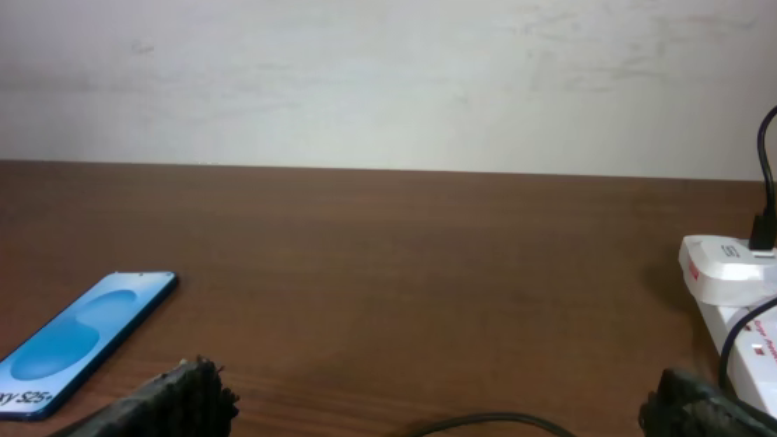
forward distance from the fingertips along the gripper's axis to the phone: 0.18 m
the phone horizontal side vs hand: Left
